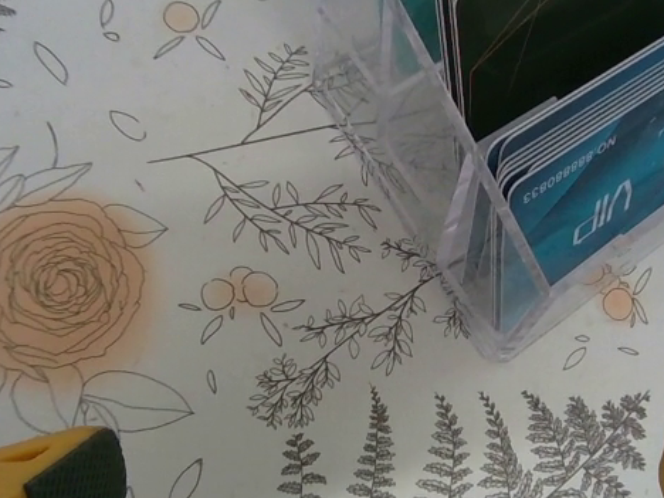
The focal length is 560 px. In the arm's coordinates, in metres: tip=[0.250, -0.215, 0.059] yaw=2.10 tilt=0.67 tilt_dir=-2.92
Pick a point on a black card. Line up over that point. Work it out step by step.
Black card: pixel (549, 23)
Where the gripper would land: (342, 417)
Gap right in the image ≈ 0.036 m
Gap up in the image ≈ 0.084 m
Image right, in the arm's axes = (cos(yaw), sin(yaw)) = (cos(2.10), sin(2.10)) = (-0.505, 0.863)
Image up, in the arm's axes = (-sin(yaw), cos(yaw)) = (-0.863, -0.505)
Move = gap right × image right + gap up × image up = 0.036 × (-0.505, 0.863) + 0.084 × (-0.863, -0.505) = (-0.091, -0.011) m
New position = tip + move = (0.250, -0.215) + (-0.091, -0.011) = (0.159, -0.226) m
Length of the move = √((-0.091)² + (-0.011)²) = 0.092 m
Lined up to begin with (within 0.02 m)? 0.092 ≥ 0.02, so no
